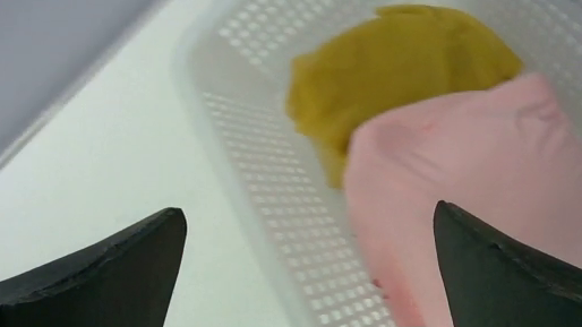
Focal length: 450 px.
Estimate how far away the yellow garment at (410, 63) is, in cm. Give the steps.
Physical size ≈ 14.7 cm
Edge pixels: (301, 133), (477, 20)
Size in pixels = √((477 - 301)² + (133 - 20)²) = 209 px
Depth = focal length × physical size / size in pixels = 450 × 14.7 / 209 = 31.7 cm
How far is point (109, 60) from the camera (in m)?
0.557
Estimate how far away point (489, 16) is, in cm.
35.5
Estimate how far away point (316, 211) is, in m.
0.349
